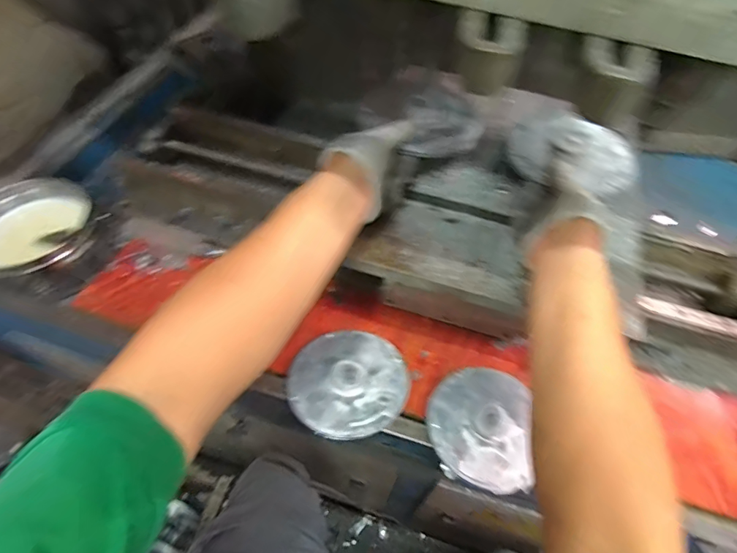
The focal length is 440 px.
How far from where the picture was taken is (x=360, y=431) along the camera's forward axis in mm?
490

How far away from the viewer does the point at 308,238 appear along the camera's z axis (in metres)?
0.373

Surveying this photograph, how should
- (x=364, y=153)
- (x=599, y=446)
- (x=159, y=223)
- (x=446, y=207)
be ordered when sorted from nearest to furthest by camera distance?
(x=599, y=446) → (x=364, y=153) → (x=446, y=207) → (x=159, y=223)

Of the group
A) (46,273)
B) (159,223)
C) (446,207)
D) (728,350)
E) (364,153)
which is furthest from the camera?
(159,223)

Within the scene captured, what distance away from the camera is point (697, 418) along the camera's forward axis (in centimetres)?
52.4

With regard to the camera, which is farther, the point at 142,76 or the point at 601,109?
the point at 142,76

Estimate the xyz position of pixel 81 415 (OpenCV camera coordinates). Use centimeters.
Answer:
(-17.5, 8.5, 28.1)

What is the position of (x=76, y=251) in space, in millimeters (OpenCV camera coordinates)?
(-388, -33, 612)

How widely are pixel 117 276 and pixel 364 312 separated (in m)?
0.345

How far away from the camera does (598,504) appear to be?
0.268m

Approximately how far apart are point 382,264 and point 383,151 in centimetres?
11.6

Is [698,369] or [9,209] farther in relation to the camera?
[9,209]

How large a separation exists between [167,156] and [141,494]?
0.564 metres

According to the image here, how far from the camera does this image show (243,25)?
23.3 centimetres

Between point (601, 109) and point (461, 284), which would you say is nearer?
point (601, 109)

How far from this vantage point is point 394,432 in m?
0.519

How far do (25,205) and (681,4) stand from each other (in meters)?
0.788

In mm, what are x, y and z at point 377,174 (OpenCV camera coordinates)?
(10, -95, 407)

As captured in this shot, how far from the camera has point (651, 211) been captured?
2.533 ft

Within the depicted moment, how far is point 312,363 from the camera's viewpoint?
0.539m

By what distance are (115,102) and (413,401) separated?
0.749 metres

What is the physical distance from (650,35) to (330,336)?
1.485ft

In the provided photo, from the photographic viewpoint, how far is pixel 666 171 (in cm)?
85.8
